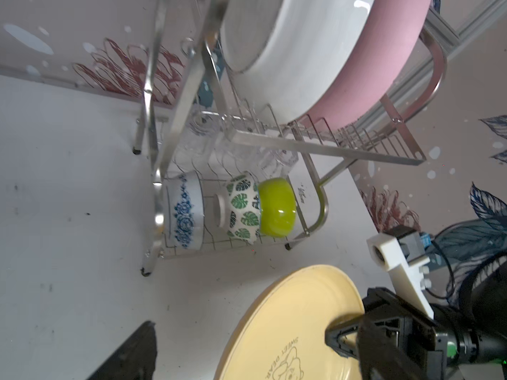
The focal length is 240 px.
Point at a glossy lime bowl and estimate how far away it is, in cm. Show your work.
Pixel: (276, 194)
Opposite edges: (275, 178), (278, 236)
Apparent span = √((278 - 275)² + (236 - 178)²) = 58 px
Actual span ≈ 10.0 cm
Distance = focal length × actual span / apparent span = 240 × 10.0 / 58 = 41.4 cm
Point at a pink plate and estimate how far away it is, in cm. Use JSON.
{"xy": [390, 33], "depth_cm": 18.5}
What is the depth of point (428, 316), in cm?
25.3
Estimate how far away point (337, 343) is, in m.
0.26
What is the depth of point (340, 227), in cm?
70.0
